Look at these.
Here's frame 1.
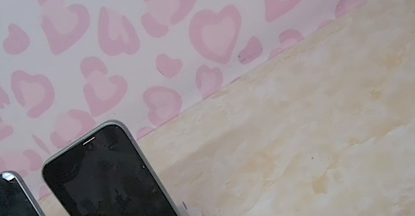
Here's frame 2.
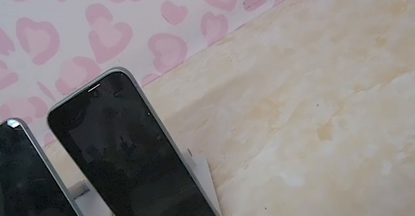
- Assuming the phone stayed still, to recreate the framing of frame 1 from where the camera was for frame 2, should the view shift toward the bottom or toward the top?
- Toward the top.
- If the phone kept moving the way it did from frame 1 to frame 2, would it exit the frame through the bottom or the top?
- The top.
